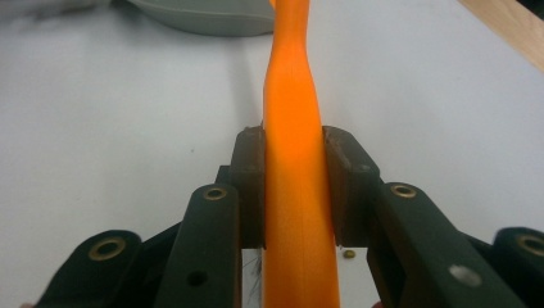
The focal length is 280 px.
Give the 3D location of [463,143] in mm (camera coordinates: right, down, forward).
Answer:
(133, -7, 192)

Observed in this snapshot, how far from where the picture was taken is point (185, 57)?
9.04 inches

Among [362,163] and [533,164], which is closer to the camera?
[362,163]

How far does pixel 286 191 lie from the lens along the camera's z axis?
3.37 inches

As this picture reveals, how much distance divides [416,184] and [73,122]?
0.757 ft

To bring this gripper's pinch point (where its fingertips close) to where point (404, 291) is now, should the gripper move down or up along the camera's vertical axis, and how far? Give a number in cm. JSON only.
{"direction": "down", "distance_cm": 2.1}

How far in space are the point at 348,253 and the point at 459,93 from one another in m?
0.16

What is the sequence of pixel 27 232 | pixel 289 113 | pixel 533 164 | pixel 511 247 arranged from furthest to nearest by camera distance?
pixel 533 164 → pixel 27 232 → pixel 289 113 → pixel 511 247

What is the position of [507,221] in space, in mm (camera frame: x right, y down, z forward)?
(138, 40, 162)

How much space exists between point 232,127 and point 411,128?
125 millimetres

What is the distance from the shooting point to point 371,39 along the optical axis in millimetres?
249

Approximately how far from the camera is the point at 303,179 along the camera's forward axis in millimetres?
87

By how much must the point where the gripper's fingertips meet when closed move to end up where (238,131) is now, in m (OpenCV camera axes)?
(-0.032, -0.022, 0.078)

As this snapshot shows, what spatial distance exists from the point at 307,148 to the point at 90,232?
134 mm

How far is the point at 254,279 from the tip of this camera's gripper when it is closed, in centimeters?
6.0

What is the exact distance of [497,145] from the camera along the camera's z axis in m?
0.19

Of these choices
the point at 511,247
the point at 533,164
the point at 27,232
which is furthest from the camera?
the point at 533,164

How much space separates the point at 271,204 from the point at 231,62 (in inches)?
6.75

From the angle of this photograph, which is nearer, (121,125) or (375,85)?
(121,125)

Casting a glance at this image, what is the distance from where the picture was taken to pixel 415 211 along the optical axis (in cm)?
6.4

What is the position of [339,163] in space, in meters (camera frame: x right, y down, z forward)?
(0.020, 0.003, 0.081)

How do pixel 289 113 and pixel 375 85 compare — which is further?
pixel 375 85

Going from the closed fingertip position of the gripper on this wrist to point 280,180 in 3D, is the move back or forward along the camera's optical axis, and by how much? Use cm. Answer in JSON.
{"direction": "back", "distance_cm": 2.5}

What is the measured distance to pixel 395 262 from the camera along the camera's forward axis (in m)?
0.07

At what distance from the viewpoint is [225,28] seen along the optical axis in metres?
0.23

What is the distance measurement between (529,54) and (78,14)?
427 millimetres

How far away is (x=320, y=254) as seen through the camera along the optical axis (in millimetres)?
78
